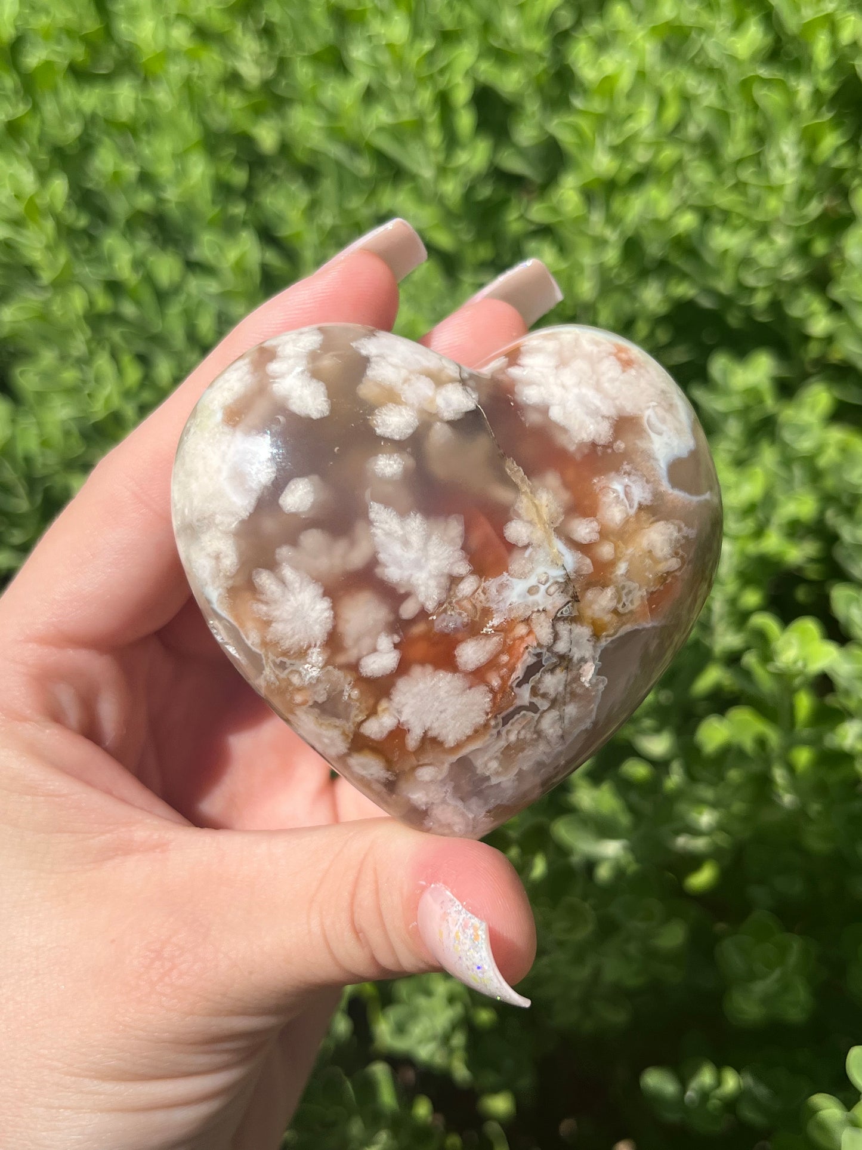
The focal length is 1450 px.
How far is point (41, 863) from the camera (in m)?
0.188
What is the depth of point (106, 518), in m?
0.223
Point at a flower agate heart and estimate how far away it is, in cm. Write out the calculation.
Pixel: (448, 554)
Opposite edges: (172, 503), (706, 591)
Span in the image = √((706 - 172)² + (591 - 503)²) = 541 px
Real span ≈ 6.9 cm
Depth = focal length · real span / span in the image = 1450 · 6.9 / 541 = 18.5 cm
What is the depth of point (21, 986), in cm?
18.6
